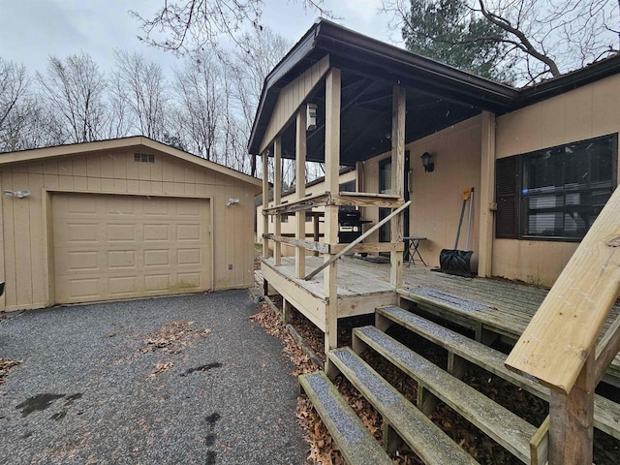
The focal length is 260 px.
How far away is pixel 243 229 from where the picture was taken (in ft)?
21.5

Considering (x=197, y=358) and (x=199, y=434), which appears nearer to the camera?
(x=199, y=434)

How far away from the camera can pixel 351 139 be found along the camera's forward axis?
18.3 ft

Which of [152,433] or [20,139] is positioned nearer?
[152,433]

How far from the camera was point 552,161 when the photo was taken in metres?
3.30

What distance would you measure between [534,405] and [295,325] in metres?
2.92

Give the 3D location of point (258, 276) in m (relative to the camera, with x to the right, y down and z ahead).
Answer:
(-1.52, 1.29, 7.73)

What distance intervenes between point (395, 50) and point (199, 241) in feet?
17.6

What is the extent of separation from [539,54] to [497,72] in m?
1.12

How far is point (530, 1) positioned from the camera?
624 centimetres

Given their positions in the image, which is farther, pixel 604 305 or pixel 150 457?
pixel 150 457

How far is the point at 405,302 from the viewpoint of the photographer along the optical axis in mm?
2910

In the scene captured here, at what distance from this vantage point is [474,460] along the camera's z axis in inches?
55.6

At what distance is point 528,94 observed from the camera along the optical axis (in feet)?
11.2

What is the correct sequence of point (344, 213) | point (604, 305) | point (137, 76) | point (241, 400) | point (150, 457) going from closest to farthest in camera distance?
1. point (604, 305)
2. point (150, 457)
3. point (241, 400)
4. point (344, 213)
5. point (137, 76)

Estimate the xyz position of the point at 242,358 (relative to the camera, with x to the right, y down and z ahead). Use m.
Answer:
(-0.82, 1.54, 3.22)

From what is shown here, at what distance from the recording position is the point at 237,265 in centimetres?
652

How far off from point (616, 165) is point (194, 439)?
188 inches

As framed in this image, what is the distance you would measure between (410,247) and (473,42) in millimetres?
6004

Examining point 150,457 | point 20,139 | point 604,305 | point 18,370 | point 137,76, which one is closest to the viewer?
point 604,305

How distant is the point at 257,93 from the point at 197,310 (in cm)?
1268

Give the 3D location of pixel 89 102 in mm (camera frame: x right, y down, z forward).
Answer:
(-10979, -6491, 13148)

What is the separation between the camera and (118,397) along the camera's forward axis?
8.24 feet
